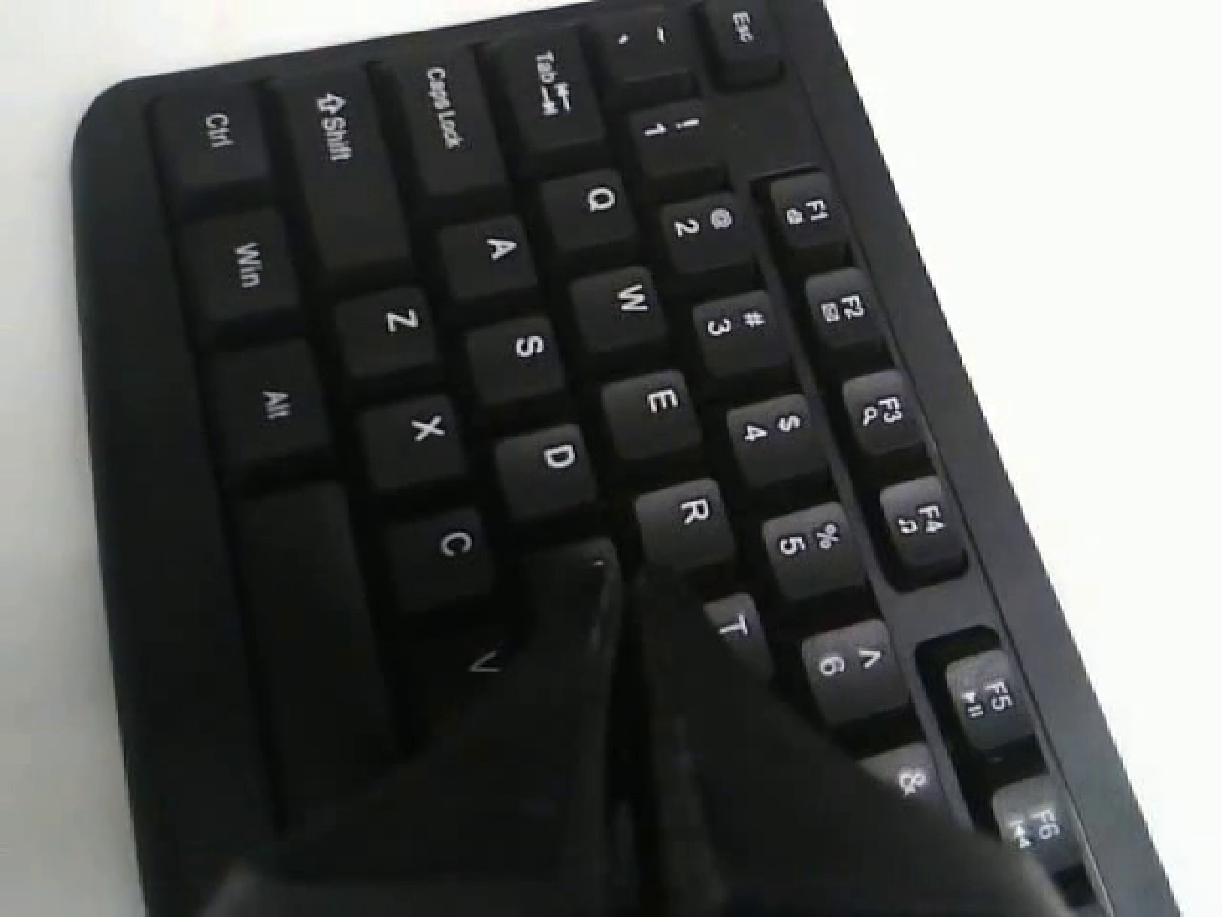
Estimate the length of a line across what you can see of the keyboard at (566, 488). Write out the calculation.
True span ≈ 14.6 cm
Opposite edges: (99, 533), (994, 448)
Span in the image = √((994 − 99)² + (533 − 448)²) = 899 px
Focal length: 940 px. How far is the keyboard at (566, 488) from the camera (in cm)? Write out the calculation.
Depth = focal length × true span / span in the image = 940 × 14.6 / 899 = 15.3 cm
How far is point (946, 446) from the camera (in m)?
0.16
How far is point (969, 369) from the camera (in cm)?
18.9
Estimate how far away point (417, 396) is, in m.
0.15
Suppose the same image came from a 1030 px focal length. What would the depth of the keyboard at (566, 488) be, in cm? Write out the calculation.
Depth = focal length × true span / span in the image = 1030 × 14.6 / 899 = 16.7 cm
